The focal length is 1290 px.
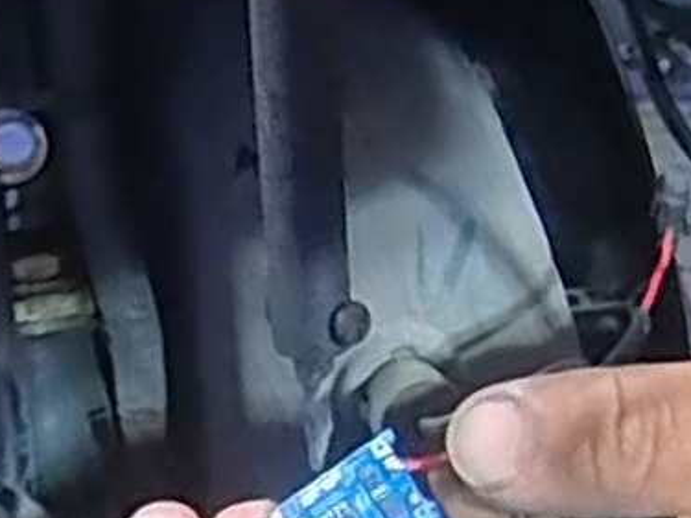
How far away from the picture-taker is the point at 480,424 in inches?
8.39

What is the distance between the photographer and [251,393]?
12.85 inches

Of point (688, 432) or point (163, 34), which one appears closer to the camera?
point (688, 432)

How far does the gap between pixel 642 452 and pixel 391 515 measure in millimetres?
46

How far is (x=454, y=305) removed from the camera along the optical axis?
0.319 meters

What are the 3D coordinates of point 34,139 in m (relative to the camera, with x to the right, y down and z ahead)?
(-0.082, -0.032, 0.342)

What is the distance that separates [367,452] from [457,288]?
10.5 cm

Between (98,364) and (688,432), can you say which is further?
(98,364)

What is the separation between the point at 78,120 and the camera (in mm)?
352

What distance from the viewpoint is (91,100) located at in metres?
0.353

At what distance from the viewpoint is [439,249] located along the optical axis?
0.317m

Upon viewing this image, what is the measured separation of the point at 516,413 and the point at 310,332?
0.042 m

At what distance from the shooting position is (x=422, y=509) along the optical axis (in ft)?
0.729

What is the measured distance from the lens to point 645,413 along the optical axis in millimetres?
198

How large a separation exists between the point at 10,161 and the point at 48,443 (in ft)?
0.257

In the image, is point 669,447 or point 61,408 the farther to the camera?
point 61,408

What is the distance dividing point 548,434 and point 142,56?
200 millimetres

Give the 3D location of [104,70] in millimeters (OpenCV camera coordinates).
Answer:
(-67, -52, 357)

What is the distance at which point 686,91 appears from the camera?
2.365m

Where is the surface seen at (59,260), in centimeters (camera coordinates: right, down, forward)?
(-7.8, 0.0, 35.6)

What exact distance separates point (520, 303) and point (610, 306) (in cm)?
6.0
